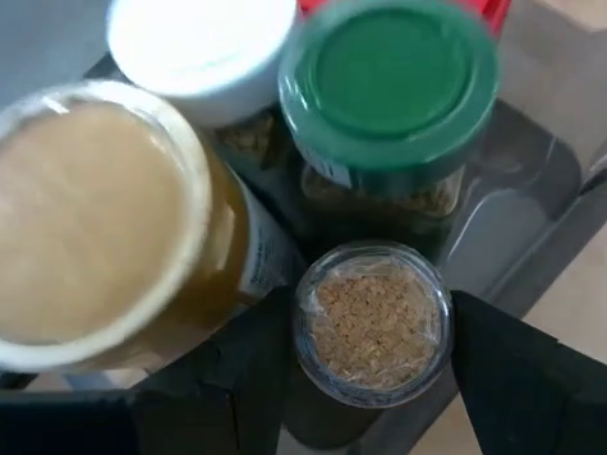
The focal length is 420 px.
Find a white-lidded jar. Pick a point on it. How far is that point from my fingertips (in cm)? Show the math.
Where the fingertips would meet: pixel (370, 306), depth ≈ 11.0 cm
White-lidded jar: pixel (202, 46), depth ≈ 8.9 cm
Ahead = object depth − fingertip depth = 8.9 − 11.0 = -2.1 cm
Right of the fingertips ≈ -3.8 cm
Down from the fingertips ≈ -6.0 cm
Straight-line distance = √(ahead² + right² + down²) = √((-2.1)² + (-3.8)² + (-6.0)²) = 7.4 cm
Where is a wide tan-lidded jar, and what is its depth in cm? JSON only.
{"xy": [65, 224], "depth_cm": 8.1}
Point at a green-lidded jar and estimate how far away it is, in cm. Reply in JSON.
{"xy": [386, 88], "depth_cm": 8.2}
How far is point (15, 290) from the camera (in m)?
0.078
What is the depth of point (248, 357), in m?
0.069
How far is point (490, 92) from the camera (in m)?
0.080
